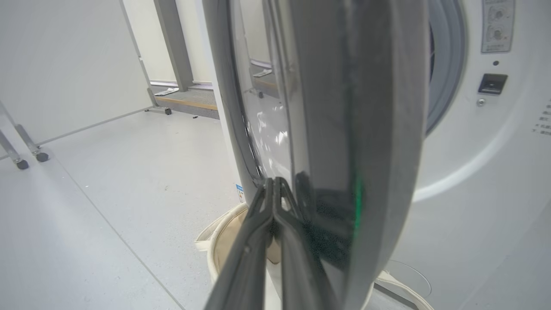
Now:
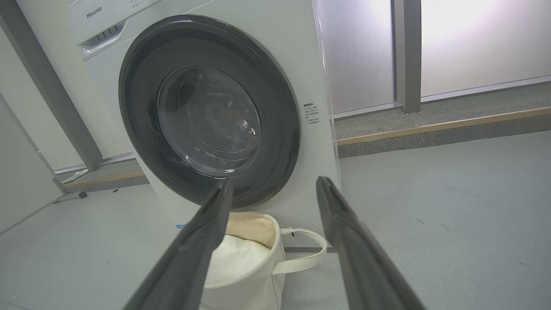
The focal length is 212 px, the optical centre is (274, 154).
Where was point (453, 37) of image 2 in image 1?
out of view
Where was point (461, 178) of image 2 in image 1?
out of view
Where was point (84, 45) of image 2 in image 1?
out of view
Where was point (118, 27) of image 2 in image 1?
out of view
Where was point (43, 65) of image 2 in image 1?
out of view
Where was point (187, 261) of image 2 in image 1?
on the gripper
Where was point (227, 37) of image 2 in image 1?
out of view
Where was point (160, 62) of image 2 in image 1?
out of view
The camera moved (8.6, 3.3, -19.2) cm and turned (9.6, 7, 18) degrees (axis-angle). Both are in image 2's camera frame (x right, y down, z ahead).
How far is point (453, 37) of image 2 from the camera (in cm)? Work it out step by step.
Match in image 1: out of view, so can't triangulate
Estimated depth ≈ 103.8 cm
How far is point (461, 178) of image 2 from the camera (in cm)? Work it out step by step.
Match in image 1: out of view, so can't triangulate
Estimated depth ≈ 80.2 cm
